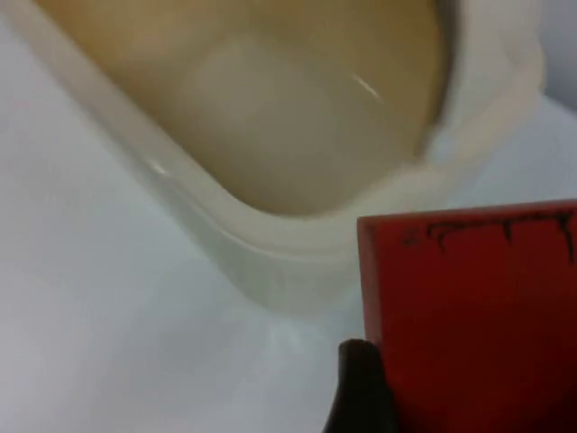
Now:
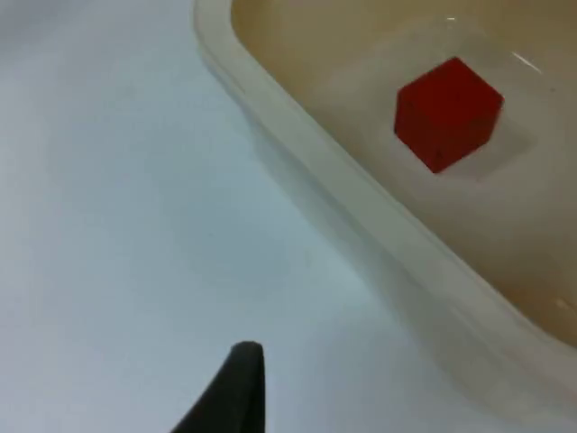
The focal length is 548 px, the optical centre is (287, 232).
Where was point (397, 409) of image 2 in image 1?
[178, 303]
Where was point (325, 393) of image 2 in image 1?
[120, 294]
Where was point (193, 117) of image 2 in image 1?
[20, 73]
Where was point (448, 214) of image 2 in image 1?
[234, 155]
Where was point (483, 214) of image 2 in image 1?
[261, 156]
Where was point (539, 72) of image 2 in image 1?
[315, 49]
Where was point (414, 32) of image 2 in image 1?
[219, 12]
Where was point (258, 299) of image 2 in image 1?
[68, 224]
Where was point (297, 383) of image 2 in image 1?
[96, 288]
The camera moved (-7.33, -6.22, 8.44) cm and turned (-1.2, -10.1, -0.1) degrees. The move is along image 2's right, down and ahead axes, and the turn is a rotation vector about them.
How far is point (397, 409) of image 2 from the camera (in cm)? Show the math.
Match in image 1: (178, 303)
Lens distortion: small
Corrected for the turn = (178, 303) rotated by (1.2, 10.1, 0.1) degrees = (276, 290)
Parallax in x = 276 − 397 = -121 px
Pixels from centre = 276 − 287 = -11 px
Depth = (focal length × move right − pixels from centre × move ahead) ÷ parallax = (548 × (-7.33) − (-11) × 8.44) ÷ (-121) = (-4016.84 − (-92.84)) ÷ (-121) = -3924 ÷ (-121) = 32.4 cm
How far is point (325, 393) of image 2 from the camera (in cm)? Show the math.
Match in image 1: (120, 294)
Lens distortion: small
Corrected for the turn = (120, 294) rotated by (1.2, 10.1, 0.1) degrees = (221, 280)
Parallax in y = 280 − 393 = -113 px
Pixels from centre = 280 − 232 = 48 px
Depth = (focal length × move down − pixels from centre × move ahead) ÷ parallax = (548 × (-6.22) − 48 × 8.44) ÷ (-113) = (-3408.56 − 405.12) ÷ (-113) = -3813.68 ÷ (-113) = 33.7 cm
